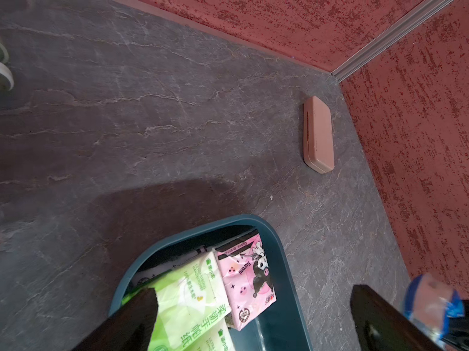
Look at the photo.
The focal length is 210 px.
Which way must you shift to be aligned with the pink case seen at (318, 136): left or right? right
Project the fingertip-to-pink case seen at (318, 136) vector onto the approach axis: how long is it? Roughly is fine. 357 mm
